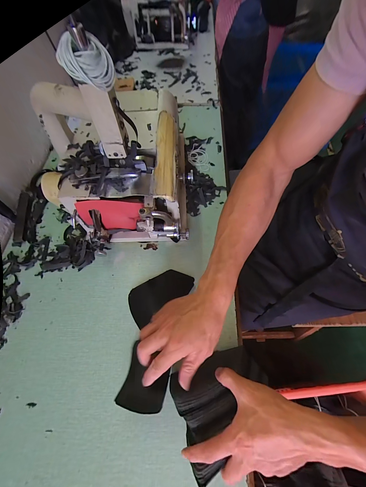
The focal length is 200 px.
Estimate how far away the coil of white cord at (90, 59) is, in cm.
25.1
